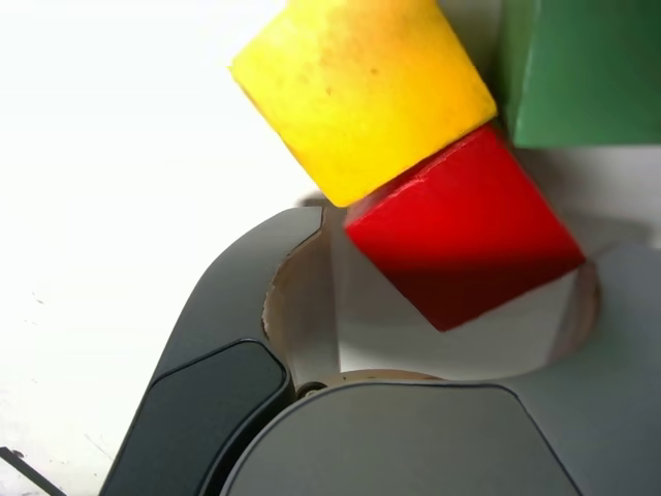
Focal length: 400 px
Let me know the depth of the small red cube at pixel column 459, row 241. 98 mm from the camera.
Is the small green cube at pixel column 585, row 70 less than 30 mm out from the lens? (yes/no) no
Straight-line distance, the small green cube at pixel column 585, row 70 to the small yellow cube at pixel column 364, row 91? ~40 mm
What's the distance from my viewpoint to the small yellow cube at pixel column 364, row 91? It's 84 mm away.
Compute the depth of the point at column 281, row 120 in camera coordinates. Its depth is about 90 mm.
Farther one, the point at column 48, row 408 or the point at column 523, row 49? The point at column 48, row 408 is further away.
